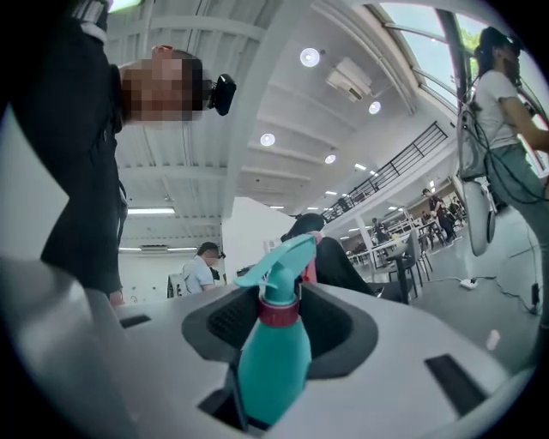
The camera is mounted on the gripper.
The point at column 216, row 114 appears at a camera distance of 121.4 cm.
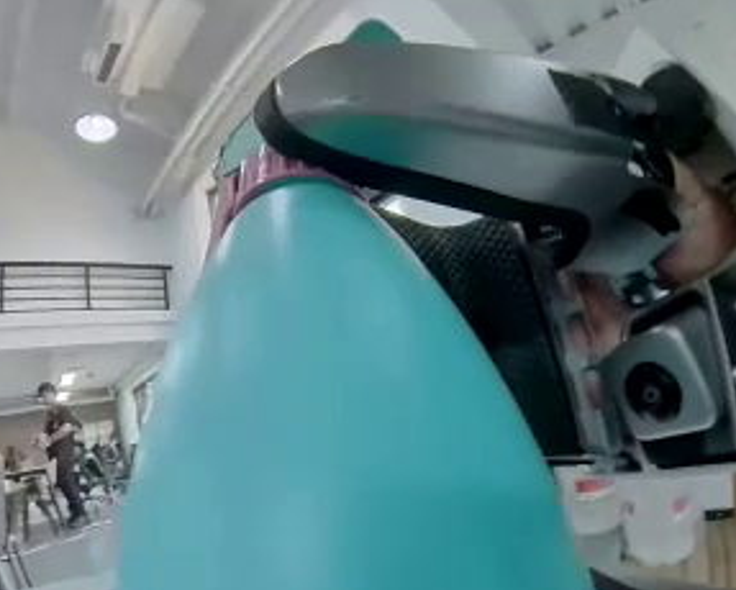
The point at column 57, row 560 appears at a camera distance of 214.1 cm.
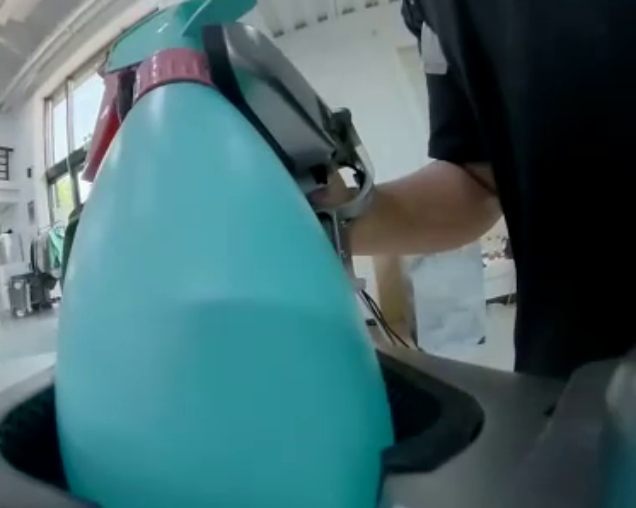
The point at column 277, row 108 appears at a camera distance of 8.6 cm.
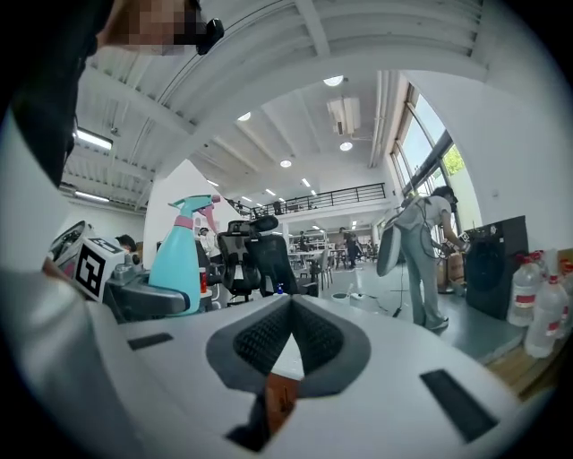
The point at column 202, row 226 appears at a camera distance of 362.7 cm.
